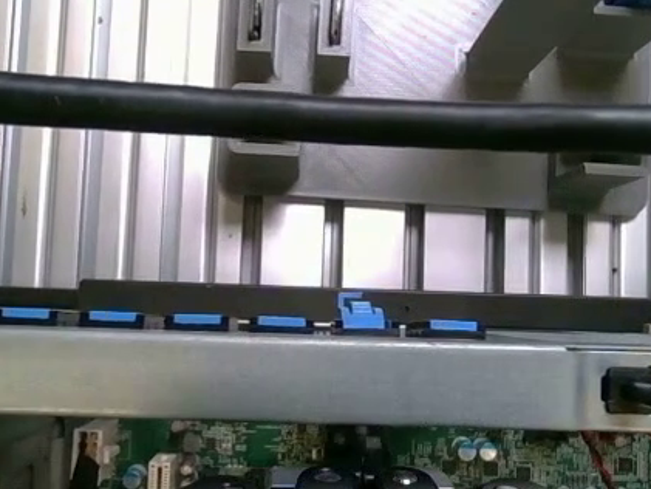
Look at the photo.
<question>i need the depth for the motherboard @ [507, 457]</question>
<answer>Roughly 27cm.</answer>
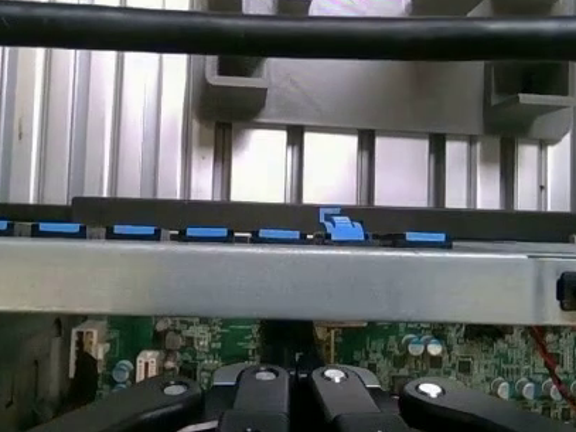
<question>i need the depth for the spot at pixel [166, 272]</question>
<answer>Roughly 13cm.</answer>
